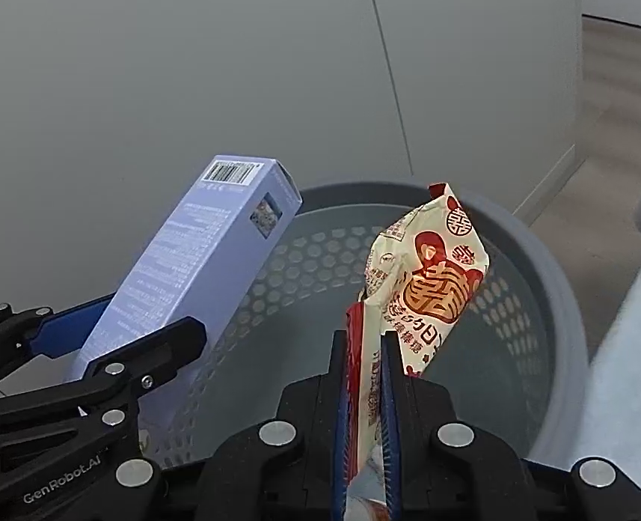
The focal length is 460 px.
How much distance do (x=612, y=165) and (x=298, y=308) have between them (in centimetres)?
88.2

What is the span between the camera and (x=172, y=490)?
72mm

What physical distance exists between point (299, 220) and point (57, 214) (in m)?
0.192

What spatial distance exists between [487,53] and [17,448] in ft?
2.116

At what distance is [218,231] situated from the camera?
0.630ft

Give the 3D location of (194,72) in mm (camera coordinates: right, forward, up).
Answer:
(-104, 339, 148)

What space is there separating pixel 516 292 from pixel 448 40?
390 millimetres

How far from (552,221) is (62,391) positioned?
2.921 ft

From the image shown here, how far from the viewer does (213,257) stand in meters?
0.188

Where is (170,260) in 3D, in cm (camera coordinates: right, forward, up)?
(-6.5, 19.3, -0.1)

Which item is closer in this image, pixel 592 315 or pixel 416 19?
pixel 416 19

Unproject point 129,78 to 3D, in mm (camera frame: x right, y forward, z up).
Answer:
(-148, 307, 134)

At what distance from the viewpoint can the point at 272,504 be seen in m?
0.067

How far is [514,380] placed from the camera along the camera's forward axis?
268 millimetres

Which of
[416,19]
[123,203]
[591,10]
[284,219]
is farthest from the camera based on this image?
[591,10]

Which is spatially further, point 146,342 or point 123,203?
point 123,203

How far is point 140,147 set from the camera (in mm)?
339

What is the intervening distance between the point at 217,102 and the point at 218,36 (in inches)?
2.23

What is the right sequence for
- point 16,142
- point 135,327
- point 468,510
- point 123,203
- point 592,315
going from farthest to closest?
point 592,315 → point 123,203 → point 16,142 → point 135,327 → point 468,510

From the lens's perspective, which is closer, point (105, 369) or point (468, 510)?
point (468, 510)

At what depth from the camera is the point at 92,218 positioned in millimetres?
336

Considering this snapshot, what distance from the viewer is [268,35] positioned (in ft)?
1.187

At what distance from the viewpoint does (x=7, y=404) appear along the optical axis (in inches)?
4.52
